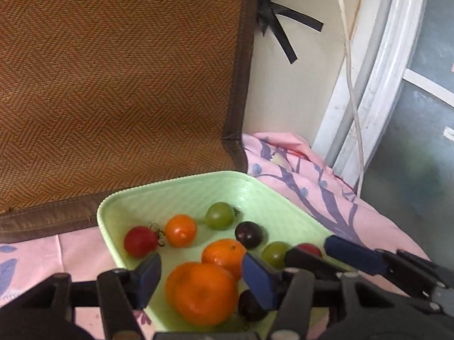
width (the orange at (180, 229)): 28 millimeters.
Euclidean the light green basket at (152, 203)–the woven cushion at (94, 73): 150 millimeters.
